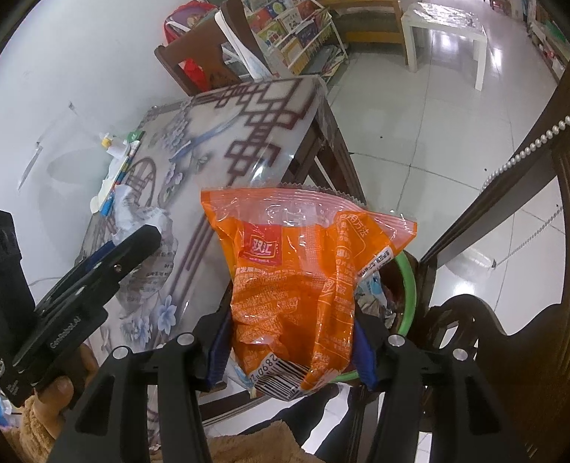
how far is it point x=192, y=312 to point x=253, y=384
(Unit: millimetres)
256 mm

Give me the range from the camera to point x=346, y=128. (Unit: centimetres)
120.7 cm

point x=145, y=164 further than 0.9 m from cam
no

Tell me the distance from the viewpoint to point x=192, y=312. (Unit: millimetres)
308 mm

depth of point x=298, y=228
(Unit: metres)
0.110 m

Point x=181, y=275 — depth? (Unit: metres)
0.334 m

